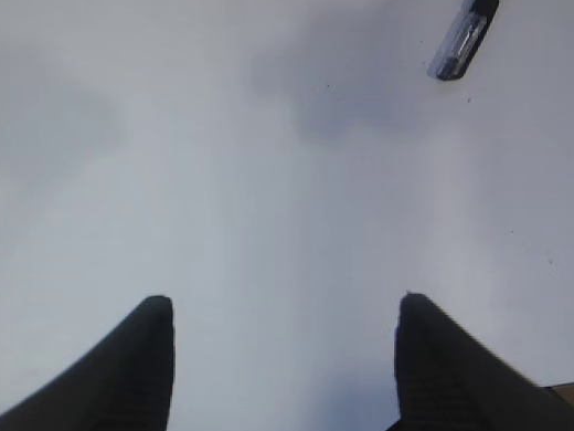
The distance between the lens and the surface at [118, 114] is 27 cm.
As the crow flies, the surface at [388, 363] to the surface at [335, 75] is 16 cm.
Seen from the camera, the surface at [341, 210] lies at a depth of 29 cm.
Seen from the camera, the surface at [352, 313] lies at a depth of 30 cm.
As the crow flies, the surface at [341, 210] to the surface at [458, 292] is 8 cm.
The surface at [458, 292] sits 31 cm from the camera.
The distance from the camera to the surface at [335, 75] is 28 cm.
The depth of the surface at [388, 363] is 31 cm.
